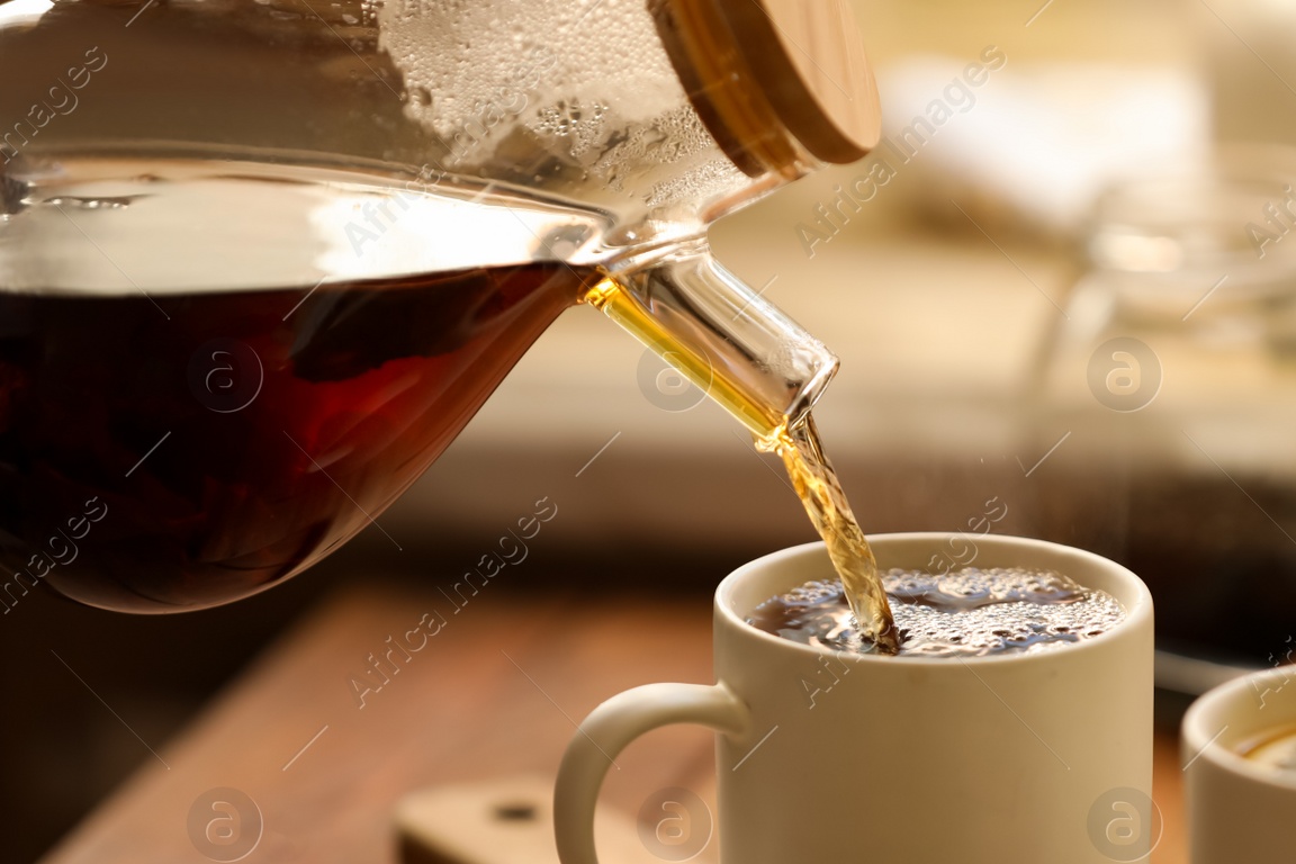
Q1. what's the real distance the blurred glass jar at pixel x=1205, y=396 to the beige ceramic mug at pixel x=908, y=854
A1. I'd say 29.7 cm.

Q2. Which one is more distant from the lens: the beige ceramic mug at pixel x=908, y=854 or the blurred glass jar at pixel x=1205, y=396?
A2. The blurred glass jar lies farther out.

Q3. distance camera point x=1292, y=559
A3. Roughly 87.6 cm.

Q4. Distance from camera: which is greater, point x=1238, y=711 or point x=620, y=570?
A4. Farther: point x=620, y=570

